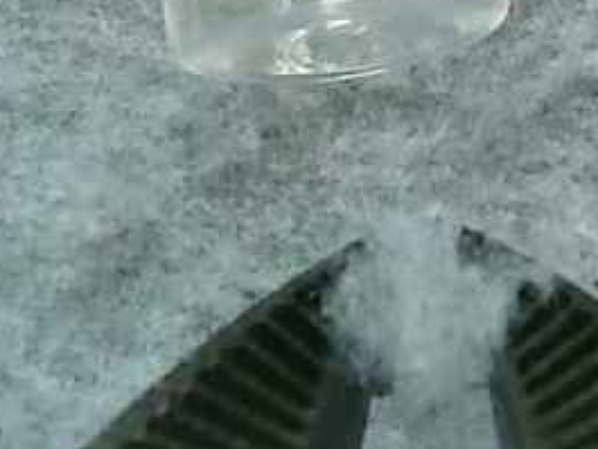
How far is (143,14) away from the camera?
15.1 cm

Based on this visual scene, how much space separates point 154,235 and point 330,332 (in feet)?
0.128

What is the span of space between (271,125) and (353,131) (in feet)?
0.038

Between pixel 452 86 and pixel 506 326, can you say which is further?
pixel 452 86

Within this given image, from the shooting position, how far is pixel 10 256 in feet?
0.499

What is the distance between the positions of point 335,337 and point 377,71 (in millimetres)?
42

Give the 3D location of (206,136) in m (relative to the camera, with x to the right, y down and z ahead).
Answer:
(-0.013, -0.013, 0.148)

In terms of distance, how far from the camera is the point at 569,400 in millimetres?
102

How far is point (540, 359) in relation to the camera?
109 mm

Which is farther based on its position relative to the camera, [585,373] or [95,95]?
[95,95]

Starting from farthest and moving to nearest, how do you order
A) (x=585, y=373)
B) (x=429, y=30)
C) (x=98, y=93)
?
(x=98, y=93) > (x=429, y=30) > (x=585, y=373)

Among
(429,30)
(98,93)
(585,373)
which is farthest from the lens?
(98,93)

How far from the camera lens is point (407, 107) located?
5.62 inches

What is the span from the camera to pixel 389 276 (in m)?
0.121

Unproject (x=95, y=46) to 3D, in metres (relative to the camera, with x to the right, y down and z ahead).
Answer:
(-0.029, -0.026, 0.152)

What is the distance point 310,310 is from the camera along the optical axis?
121mm

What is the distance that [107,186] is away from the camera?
0.493 ft

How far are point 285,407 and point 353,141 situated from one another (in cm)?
4.9

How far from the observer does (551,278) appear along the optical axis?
118mm

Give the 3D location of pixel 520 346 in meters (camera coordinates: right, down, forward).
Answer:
(0.024, 0.014, 0.112)

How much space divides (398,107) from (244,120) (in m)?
0.022

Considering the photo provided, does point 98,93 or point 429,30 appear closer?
point 429,30
